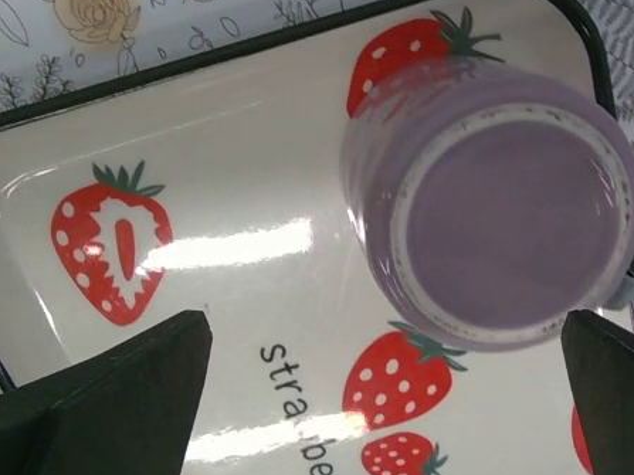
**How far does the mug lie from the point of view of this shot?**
It's about 16 cm away.

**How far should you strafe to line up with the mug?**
About 3 cm to the right.

